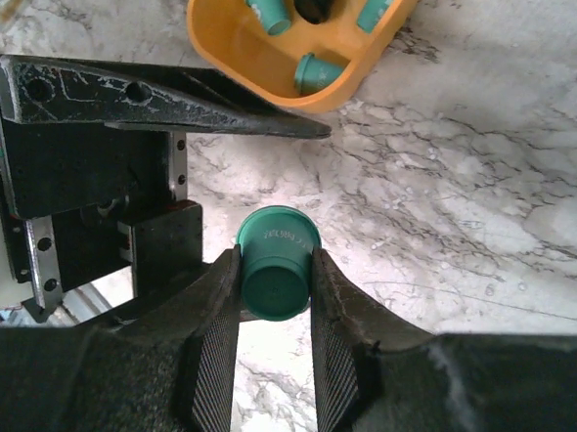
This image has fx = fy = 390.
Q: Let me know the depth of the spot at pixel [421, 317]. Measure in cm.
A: Roughly 31.0 centimeters from the viewpoint.
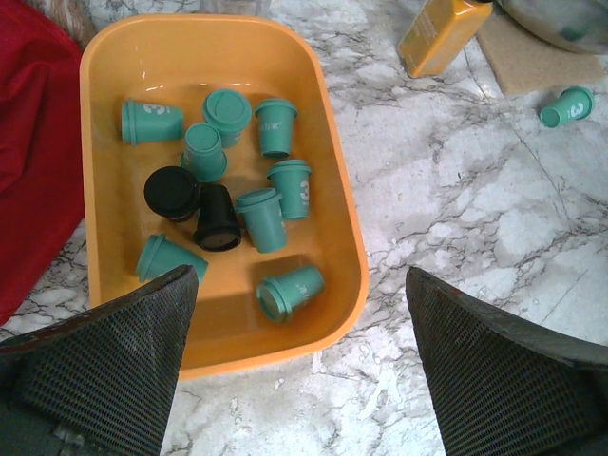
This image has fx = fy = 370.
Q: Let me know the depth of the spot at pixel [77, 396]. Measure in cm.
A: Roughly 7.5 centimeters from the viewpoint.
